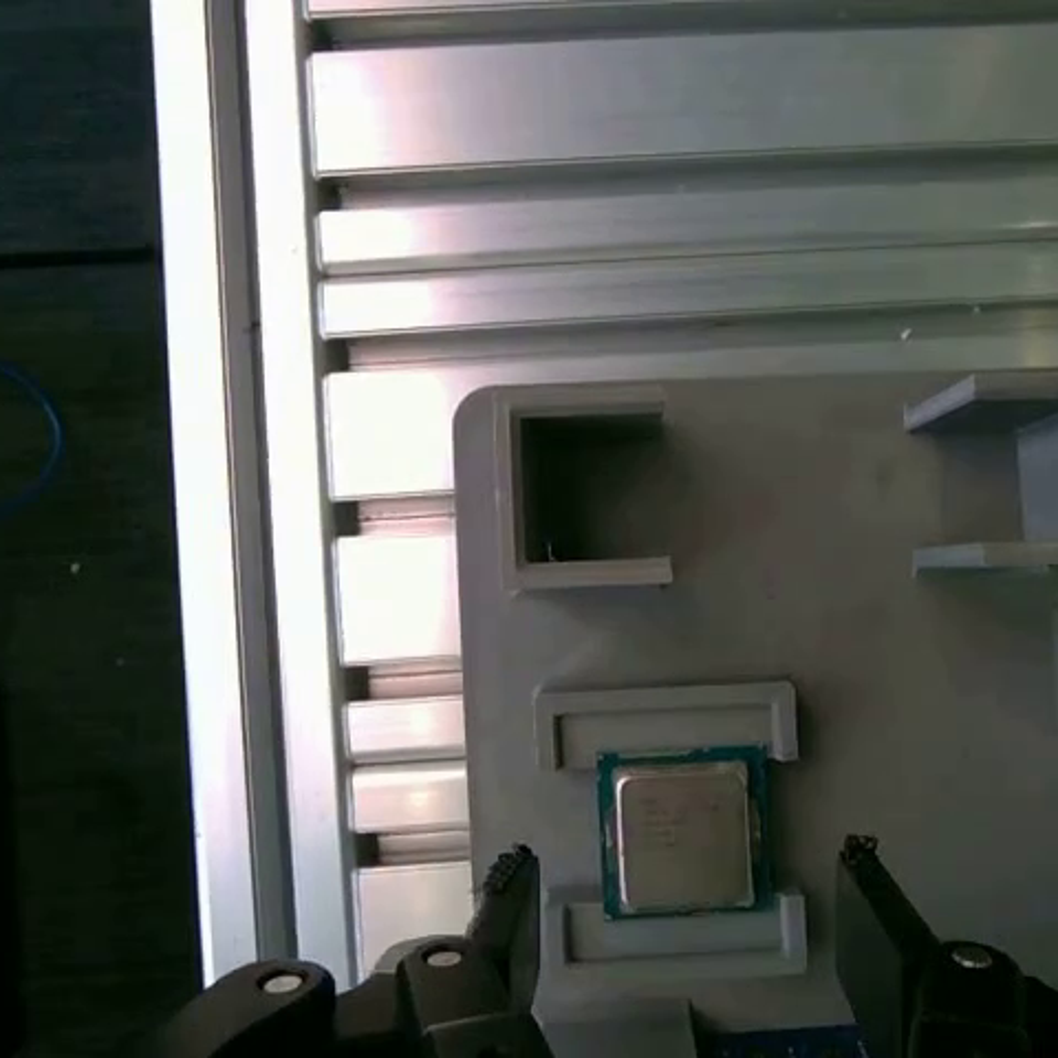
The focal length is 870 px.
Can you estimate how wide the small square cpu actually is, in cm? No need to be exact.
4 centimeters
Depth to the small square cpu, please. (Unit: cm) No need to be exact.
19 centimeters
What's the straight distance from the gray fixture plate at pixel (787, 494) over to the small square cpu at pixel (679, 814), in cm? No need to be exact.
8 centimeters
